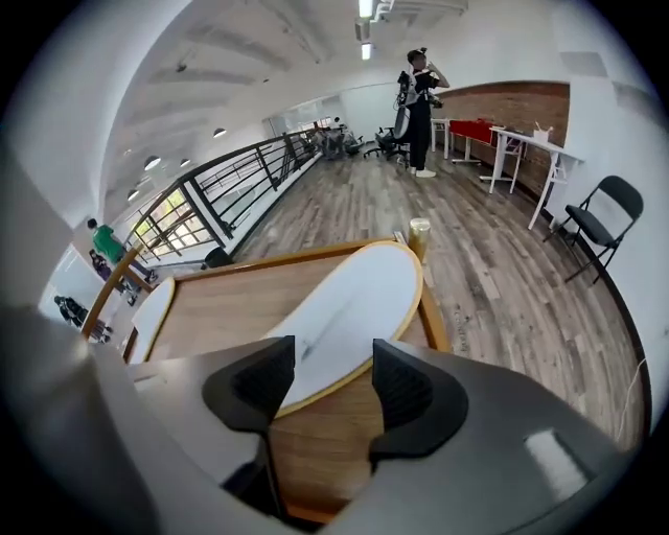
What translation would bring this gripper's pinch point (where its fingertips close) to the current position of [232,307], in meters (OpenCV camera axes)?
(-0.140, 0.016, 0.088)

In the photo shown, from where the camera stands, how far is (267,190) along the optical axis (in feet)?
7.998

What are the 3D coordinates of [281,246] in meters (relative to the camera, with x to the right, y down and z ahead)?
(-0.539, -0.131, 1.507)

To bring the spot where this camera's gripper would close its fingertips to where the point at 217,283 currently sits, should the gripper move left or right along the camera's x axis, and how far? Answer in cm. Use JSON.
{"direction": "left", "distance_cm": 20.1}

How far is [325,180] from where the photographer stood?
8.833ft

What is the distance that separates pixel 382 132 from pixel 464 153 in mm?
1962

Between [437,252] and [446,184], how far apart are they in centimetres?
132.1

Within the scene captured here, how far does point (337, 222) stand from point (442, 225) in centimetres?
97.6

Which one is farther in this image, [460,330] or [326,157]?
[326,157]

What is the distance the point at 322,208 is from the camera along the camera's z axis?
1862 mm

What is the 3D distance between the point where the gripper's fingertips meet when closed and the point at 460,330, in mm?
863

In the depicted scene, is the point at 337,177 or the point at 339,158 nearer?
the point at 337,177

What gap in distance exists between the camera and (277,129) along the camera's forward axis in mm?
5613

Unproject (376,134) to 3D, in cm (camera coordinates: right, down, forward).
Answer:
(98.9, -302.6, 314.2)

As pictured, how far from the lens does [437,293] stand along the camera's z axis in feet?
2.600

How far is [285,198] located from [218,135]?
500.9 cm

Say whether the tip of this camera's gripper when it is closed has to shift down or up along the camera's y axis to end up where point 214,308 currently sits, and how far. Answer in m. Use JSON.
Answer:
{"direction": "down", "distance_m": 0.024}

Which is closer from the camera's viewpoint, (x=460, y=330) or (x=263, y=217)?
(x=460, y=330)

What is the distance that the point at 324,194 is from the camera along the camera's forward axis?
2161 mm

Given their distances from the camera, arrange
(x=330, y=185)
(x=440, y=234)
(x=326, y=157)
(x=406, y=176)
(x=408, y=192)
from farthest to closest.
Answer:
(x=326, y=157), (x=330, y=185), (x=406, y=176), (x=408, y=192), (x=440, y=234)

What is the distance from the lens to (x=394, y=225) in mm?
1303

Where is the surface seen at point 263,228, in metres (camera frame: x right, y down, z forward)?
(-0.938, -0.403, 1.919)

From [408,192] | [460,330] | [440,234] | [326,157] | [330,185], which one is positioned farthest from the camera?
[326,157]

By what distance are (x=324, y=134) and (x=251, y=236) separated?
3623 millimetres

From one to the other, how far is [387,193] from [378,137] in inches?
99.70

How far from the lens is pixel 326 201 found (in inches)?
78.43

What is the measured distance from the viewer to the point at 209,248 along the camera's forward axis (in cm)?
176.7
